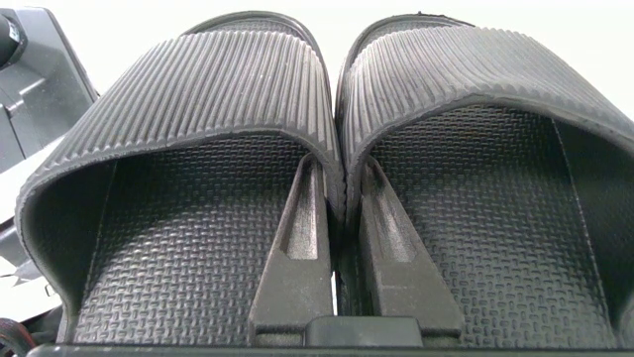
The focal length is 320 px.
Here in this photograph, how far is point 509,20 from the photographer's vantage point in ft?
1.225

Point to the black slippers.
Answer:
[198,89]

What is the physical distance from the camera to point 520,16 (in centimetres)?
37.5

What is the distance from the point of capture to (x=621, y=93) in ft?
1.061
